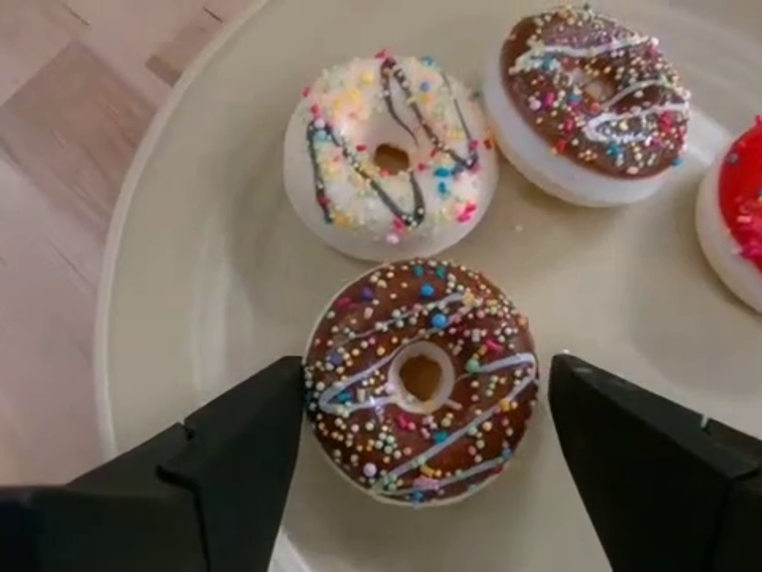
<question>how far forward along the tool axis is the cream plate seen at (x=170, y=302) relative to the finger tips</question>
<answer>0.4 in</answer>
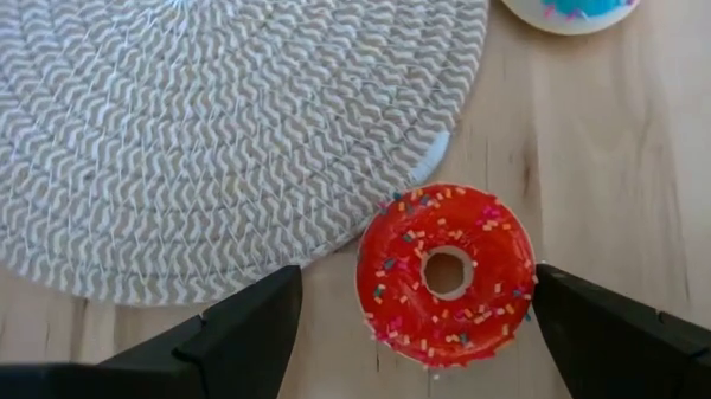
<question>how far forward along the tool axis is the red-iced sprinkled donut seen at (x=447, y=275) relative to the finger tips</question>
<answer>0.2 in</answer>
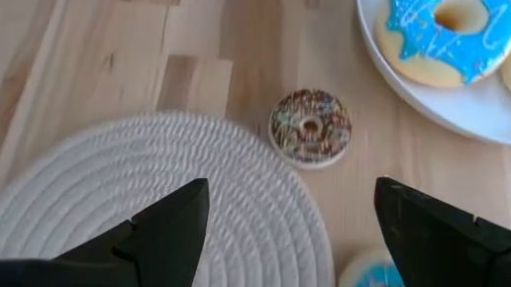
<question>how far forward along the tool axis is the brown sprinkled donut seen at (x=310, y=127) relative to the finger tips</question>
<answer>3.4 in</answer>
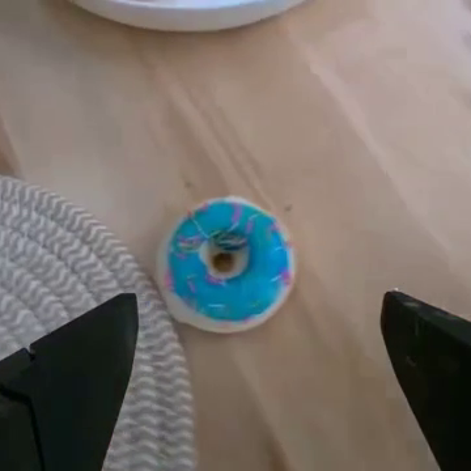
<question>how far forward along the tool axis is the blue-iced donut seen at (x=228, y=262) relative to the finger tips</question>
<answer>1.5 in</answer>
